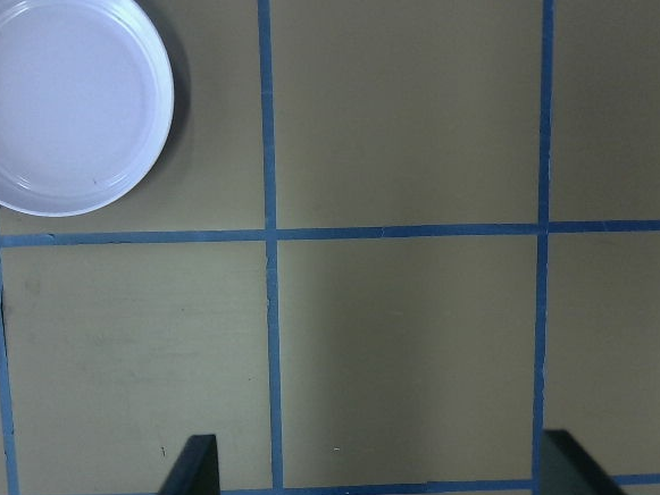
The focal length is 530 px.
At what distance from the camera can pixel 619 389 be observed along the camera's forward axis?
0.48 m

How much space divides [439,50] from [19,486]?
21.40 inches

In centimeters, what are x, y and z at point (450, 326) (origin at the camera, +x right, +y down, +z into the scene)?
(10.9, 7.1, 47.3)

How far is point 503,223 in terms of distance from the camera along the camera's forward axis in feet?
1.52

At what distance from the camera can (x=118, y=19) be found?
436mm

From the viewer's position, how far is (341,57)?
0.45 meters

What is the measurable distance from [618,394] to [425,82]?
1.102 feet

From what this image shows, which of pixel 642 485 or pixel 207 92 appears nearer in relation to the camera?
pixel 207 92

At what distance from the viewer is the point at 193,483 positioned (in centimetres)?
12.1

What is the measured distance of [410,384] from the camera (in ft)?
1.57

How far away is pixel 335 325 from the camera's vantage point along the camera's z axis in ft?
1.55

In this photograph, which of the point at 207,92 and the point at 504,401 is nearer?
the point at 207,92

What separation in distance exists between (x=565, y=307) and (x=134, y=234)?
0.39m

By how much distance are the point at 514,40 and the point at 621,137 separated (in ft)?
0.42

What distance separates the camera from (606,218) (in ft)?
1.53

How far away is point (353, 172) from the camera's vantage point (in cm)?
45.9

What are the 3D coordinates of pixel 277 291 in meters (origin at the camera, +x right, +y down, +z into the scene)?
(-0.046, 0.039, 0.468)

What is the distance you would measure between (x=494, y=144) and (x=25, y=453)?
0.51 m

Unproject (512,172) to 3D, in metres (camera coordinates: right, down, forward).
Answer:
(0.161, -0.066, 0.461)

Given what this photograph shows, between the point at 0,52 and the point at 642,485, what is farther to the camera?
the point at 642,485

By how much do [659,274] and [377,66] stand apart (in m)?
0.32
